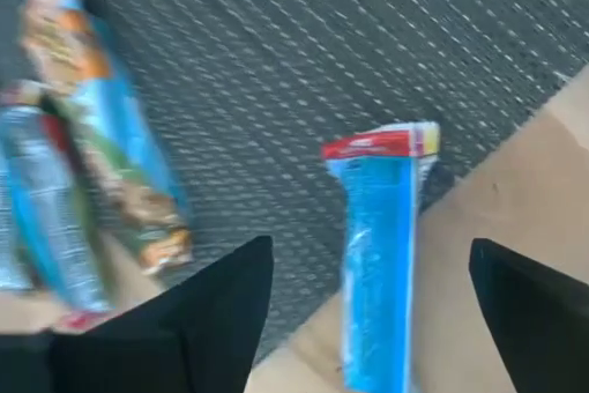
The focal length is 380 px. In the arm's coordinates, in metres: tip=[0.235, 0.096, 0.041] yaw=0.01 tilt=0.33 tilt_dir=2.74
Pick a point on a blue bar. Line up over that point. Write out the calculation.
Blue bar: pixel (379, 262)
Spot straight below the gripper: (379, 256)
Error right in the image ≈ 0.000 m
Error up in the image ≈ -0.002 m
Image right, in the arm's axes = (cos(yaw), sin(yaw)) = (cos(0.01), sin(0.01)) = (1.000, 0.010)
Image up, in the arm's axes = (-sin(yaw), cos(yaw)) = (-0.010, 1.000)
Move = error right × image right + error up × image up = 0.000 × (1.000, 0.010) + (-0.002) × (-0.010, 1.000) = (0.000, -0.002) m
Target = tip + move = (0.235, 0.096) + (0.000, -0.002) = (0.235, 0.094) m
Length of the move = √(0.000² + (-0.002)²) = 0.002 m
Lined up before the move (within 0.02 m)? 0.002 < 0.02, so yes
